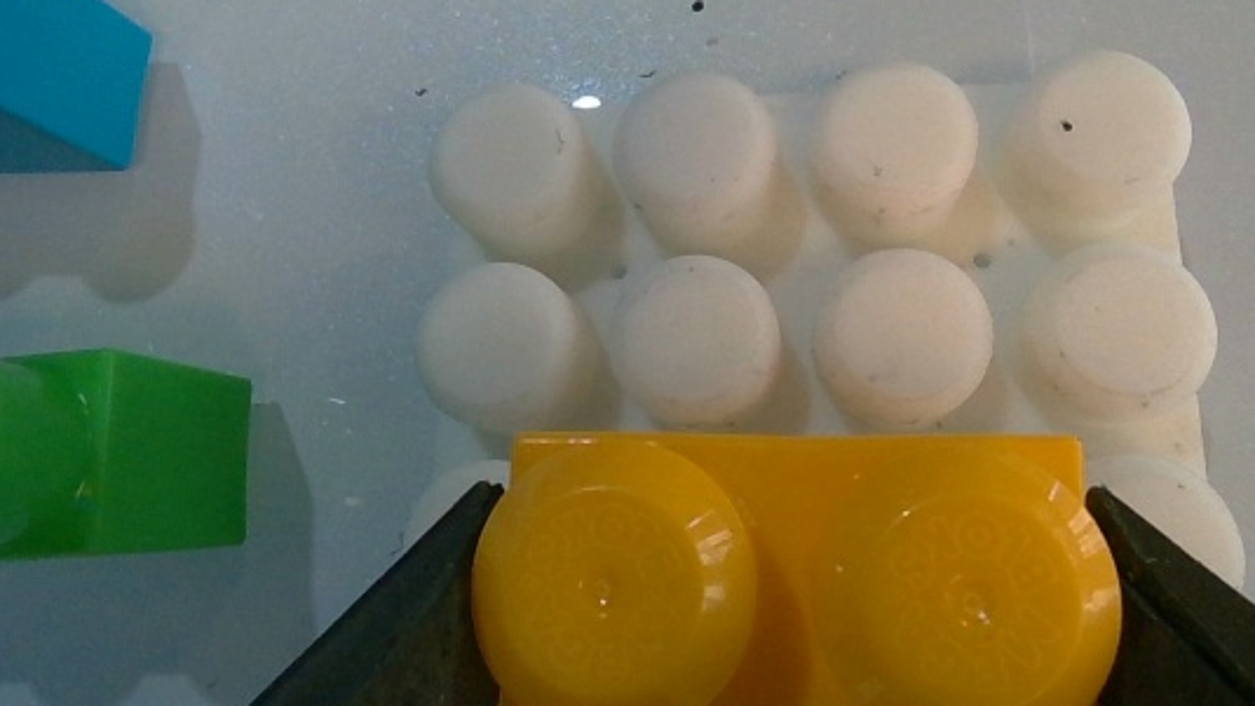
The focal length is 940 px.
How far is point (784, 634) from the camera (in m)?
0.09
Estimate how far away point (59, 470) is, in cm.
13.1
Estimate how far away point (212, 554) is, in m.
0.17
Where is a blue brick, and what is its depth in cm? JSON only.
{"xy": [36, 55], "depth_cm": 16.8}
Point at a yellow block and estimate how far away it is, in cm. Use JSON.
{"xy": [796, 587], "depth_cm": 9.0}
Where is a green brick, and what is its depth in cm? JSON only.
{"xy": [95, 453], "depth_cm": 13.6}
